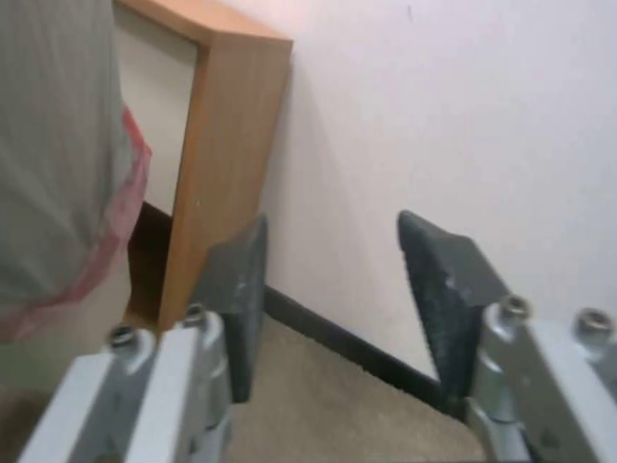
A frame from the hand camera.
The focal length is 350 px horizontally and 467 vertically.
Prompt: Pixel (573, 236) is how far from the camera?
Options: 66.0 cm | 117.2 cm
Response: 66.0 cm

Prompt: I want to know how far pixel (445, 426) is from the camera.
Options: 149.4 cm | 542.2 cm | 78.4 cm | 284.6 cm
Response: 78.4 cm

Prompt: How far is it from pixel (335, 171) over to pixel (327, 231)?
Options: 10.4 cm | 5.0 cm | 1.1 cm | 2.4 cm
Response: 10.4 cm

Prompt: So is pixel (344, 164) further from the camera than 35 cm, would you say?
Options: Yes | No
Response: Yes

